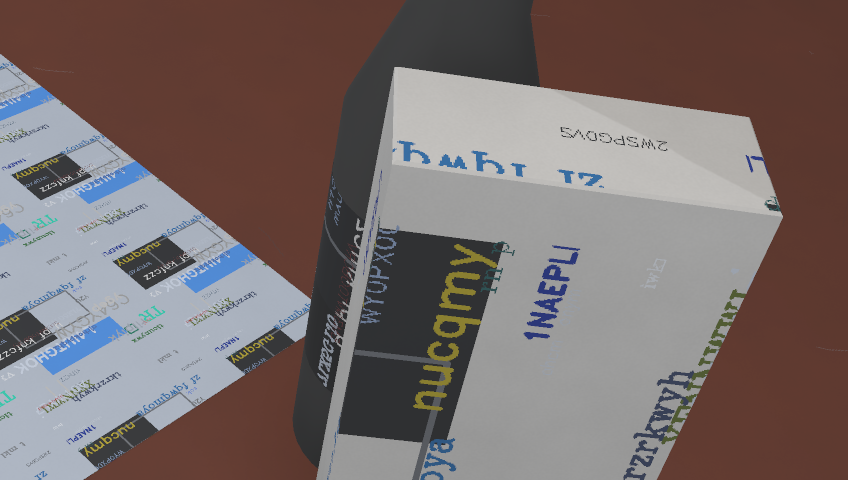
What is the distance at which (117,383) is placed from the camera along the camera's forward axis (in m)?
0.444

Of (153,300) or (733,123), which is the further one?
(153,300)

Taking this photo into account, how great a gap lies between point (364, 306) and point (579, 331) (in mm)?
55

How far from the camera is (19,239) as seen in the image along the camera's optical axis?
48.9cm

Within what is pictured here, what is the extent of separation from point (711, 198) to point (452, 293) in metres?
0.067

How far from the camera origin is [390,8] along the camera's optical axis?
0.665 metres

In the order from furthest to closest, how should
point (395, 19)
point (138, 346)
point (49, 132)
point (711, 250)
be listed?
1. point (49, 132)
2. point (138, 346)
3. point (395, 19)
4. point (711, 250)

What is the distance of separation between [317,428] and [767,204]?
187 millimetres

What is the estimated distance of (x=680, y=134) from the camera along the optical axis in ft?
1.018

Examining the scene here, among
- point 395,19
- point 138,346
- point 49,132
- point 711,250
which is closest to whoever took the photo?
point 711,250

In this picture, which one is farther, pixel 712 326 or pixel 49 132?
pixel 49 132

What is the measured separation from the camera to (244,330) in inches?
18.65

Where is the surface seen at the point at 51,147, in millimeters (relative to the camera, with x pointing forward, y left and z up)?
(533, 159, 40)

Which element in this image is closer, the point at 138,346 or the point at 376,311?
the point at 376,311

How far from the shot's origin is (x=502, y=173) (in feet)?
0.938

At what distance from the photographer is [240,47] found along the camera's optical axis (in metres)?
0.614

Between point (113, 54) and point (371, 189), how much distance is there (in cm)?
29.6

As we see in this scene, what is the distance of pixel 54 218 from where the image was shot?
0.501 metres

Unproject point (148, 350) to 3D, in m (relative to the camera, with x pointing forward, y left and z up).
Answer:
(0.458, 0.101, -0.041)

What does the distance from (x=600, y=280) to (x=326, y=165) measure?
0.268 m

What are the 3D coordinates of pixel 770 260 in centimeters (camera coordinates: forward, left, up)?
(56.2, -15.6, -0.9)

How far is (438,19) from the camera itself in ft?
1.063

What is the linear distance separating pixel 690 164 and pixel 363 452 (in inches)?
4.85
